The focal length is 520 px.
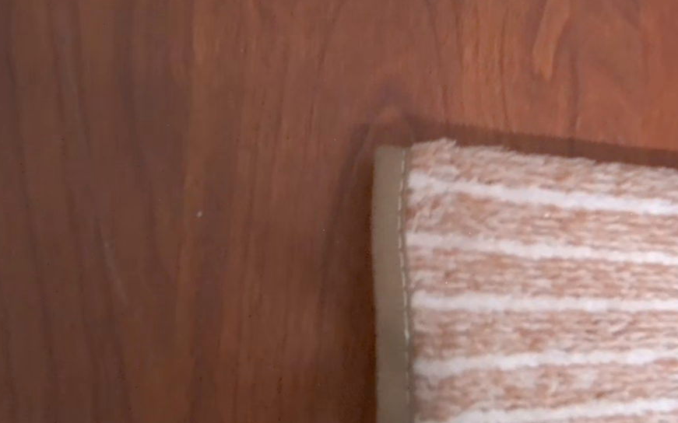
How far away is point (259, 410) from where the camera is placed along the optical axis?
0.126 m

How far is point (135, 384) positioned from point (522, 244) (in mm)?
95

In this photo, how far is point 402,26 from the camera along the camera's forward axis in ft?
0.445

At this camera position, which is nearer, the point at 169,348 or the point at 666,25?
the point at 169,348

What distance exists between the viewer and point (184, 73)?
0.129 metres

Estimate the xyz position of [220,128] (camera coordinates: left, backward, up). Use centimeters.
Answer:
(2.6, -12.9, 1.8)

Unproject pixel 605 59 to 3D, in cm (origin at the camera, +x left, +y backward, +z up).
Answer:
(-7.9, -14.3, 4.2)

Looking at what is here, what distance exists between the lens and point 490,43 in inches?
5.46

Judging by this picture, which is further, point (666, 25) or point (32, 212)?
point (666, 25)

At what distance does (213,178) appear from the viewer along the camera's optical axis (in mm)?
128

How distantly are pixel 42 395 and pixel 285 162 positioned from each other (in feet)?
0.223

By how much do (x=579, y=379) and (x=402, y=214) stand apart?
0.063 meters

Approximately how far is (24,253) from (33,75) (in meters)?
0.036

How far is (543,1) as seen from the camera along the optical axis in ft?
0.465

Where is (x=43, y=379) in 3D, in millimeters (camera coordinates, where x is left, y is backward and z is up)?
(60, -122, -33)

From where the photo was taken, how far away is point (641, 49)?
0.145 meters

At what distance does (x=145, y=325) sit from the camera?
125mm

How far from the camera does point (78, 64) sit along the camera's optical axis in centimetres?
12.6

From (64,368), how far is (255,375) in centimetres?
3.9

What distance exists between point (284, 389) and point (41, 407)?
0.049 m
